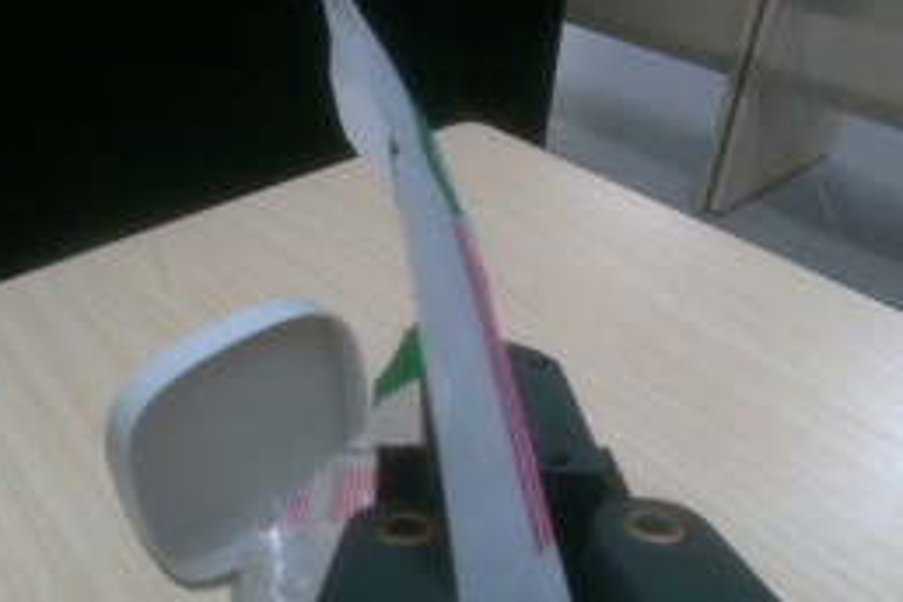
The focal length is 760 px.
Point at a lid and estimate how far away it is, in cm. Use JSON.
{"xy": [239, 411], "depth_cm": 19.9}
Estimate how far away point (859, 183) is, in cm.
200.7
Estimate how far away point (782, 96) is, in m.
1.757
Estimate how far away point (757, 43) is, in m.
1.592
